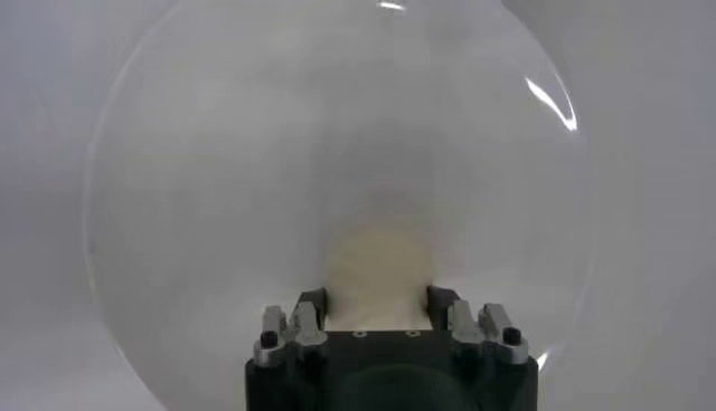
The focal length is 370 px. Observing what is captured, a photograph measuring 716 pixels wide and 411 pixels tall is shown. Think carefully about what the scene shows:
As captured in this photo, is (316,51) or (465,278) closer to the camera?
(316,51)

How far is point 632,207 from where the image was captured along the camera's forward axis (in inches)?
11.53

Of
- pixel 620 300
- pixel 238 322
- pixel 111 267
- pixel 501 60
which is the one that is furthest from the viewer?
pixel 620 300

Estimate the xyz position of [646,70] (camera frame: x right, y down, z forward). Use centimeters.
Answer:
(22.9, -11.4, 29.2)

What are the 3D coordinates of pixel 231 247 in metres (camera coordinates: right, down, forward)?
(-0.076, 0.020, 0.215)

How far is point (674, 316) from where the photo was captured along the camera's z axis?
308 mm

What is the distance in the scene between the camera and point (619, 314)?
29.5cm

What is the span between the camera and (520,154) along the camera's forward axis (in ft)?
0.845

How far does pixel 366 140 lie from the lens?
0.235 m

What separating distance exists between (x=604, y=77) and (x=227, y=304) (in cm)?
31.8

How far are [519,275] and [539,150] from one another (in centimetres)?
9.0

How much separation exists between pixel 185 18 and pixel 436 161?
0.554 ft

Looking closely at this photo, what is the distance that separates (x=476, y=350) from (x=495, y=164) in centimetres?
14.9

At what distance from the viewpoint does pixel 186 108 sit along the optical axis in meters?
0.203

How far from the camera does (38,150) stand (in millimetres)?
201

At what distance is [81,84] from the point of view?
0.206 m

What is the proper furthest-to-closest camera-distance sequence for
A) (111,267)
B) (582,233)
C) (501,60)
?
(582,233) > (501,60) > (111,267)

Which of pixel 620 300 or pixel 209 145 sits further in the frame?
pixel 620 300

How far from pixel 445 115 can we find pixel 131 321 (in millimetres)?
226

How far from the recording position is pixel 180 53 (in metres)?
0.196

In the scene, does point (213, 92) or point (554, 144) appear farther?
point (554, 144)

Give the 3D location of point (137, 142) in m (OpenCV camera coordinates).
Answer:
(-0.119, -0.037, 0.194)

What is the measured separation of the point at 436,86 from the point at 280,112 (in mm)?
105
